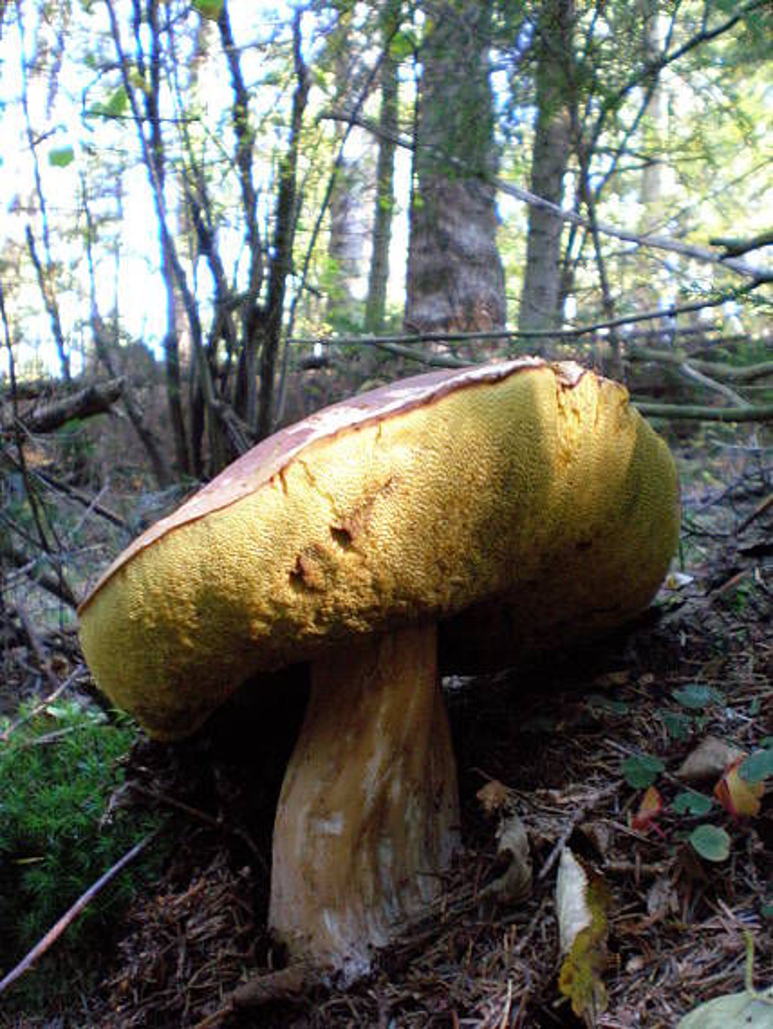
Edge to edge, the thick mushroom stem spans 6.0 cm.
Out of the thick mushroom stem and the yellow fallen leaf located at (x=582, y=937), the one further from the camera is the thick mushroom stem.
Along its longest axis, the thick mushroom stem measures 11.7 cm.
